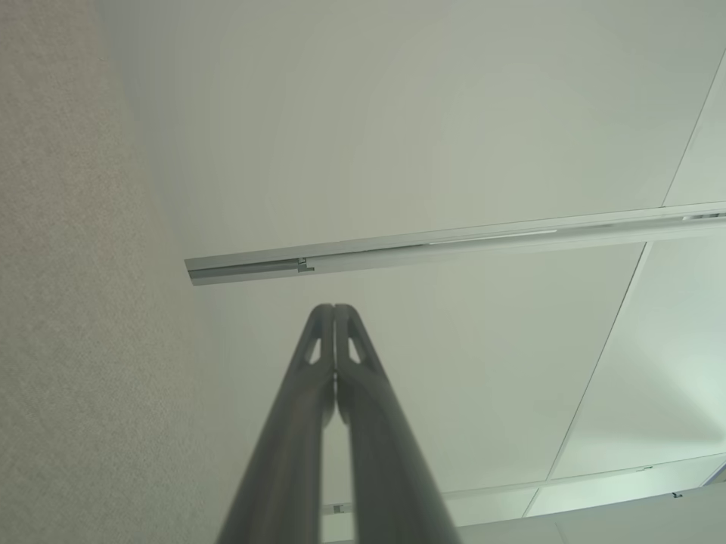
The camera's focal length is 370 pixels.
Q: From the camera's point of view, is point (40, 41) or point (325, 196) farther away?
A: point (325, 196)
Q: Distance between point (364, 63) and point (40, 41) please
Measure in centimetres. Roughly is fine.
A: 39
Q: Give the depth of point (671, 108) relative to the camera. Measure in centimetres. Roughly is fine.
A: 57
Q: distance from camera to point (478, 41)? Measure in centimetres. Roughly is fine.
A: 51
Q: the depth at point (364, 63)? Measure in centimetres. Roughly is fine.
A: 50
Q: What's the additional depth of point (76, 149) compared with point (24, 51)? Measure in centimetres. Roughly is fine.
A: 4
